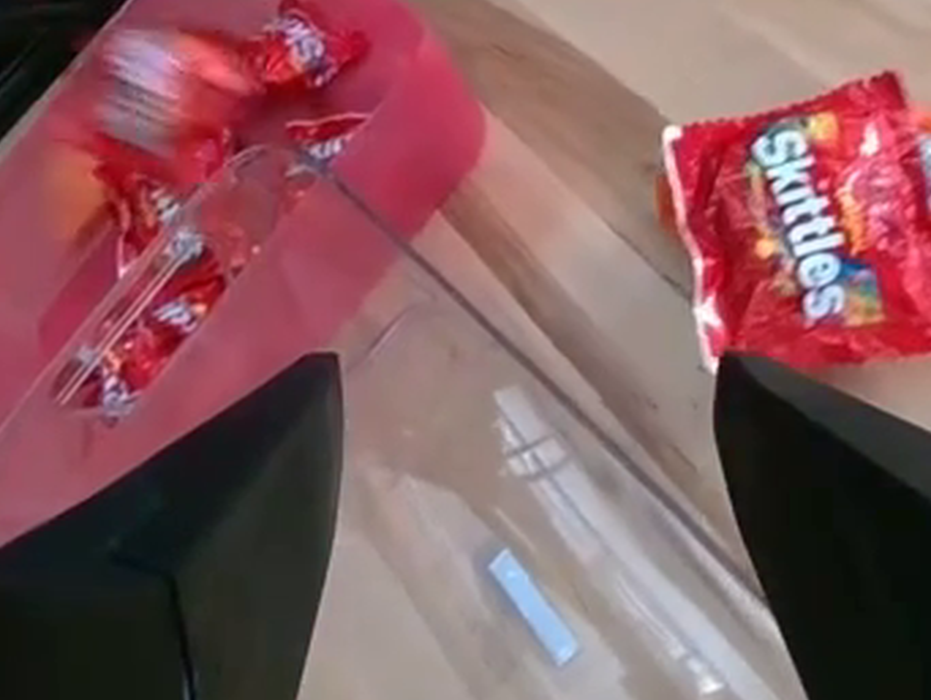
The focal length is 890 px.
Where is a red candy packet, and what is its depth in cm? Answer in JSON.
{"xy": [801, 192], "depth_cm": 25.9}
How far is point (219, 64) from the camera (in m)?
0.424
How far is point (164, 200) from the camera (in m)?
0.412
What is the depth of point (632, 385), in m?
0.297
